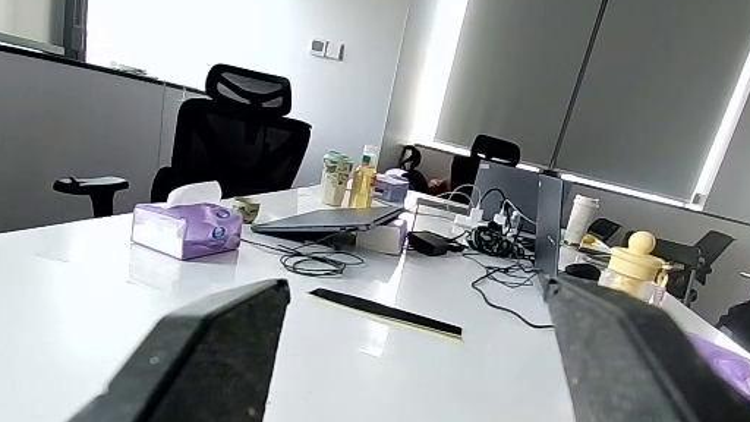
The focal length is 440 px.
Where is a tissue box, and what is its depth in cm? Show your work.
Position in the image: (198, 230)
Edge pixels: (187, 205), (187, 258)
Span in pixels = 258 − 205 = 53 px
Actual span ≈ 7.8 cm
Depth = focal length × actual span / span in pixels = 440 × 7.8 / 53 = 64.8 cm
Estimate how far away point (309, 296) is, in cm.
60.7
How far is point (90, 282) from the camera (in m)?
0.50
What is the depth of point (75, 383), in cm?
34.0
